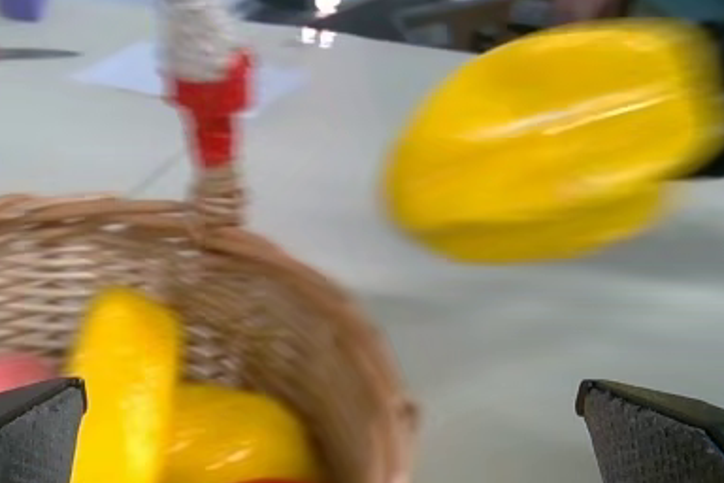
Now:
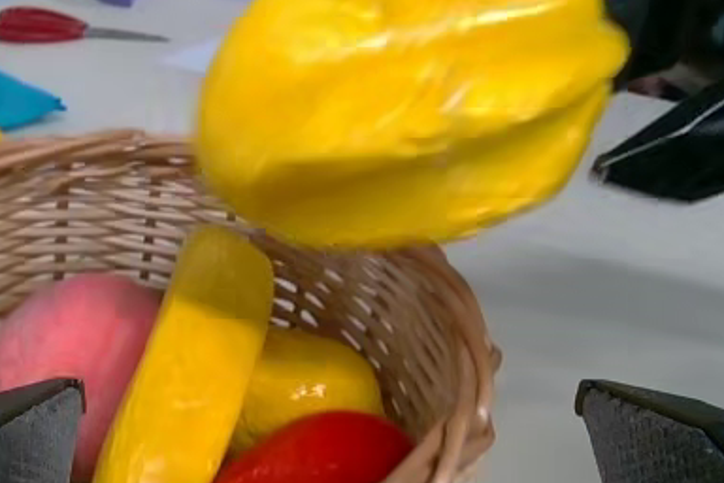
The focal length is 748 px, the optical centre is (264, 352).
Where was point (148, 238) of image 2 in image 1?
[53, 300]
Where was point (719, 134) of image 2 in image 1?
moved
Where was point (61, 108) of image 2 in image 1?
out of view
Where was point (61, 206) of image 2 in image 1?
out of view
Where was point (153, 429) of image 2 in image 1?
out of view
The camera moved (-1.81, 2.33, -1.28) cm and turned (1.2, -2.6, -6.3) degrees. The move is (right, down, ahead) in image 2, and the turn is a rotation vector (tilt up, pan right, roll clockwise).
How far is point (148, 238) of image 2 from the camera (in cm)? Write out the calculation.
Same point in image 1: (53, 300)
Lens distortion: small
Without the rotation = (53, 300) rotated by (-1.2, 2.6, 6.3) degrees = (95, 296)
Disparity in y = 296 − 238 = 58 px
Pixels from centre = 296 − 352 = -56 px
Depth = (focal length × move down − pixels from centre × move ahead) ÷ disparity = (748 × 2.33 − (-56) × (-1.28)) ÷ 58 = (1742.84 − 71.68) ÷ 58 = 1671.16 ÷ 58 = 28.8 cm
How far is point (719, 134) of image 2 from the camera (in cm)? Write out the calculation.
Same point in image 1: it moved, so can't triangulate
Depth ≈ 14.5 cm
